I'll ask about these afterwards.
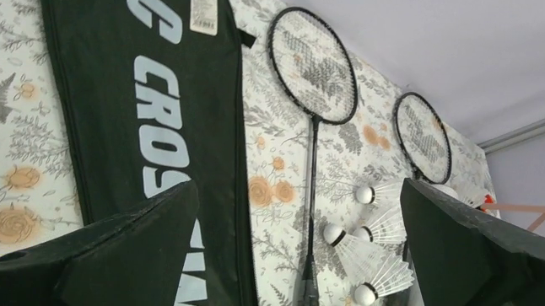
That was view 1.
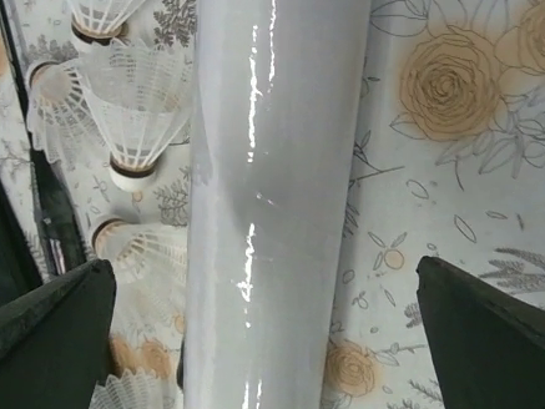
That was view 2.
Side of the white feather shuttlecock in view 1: right.
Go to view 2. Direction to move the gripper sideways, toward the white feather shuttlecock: left.
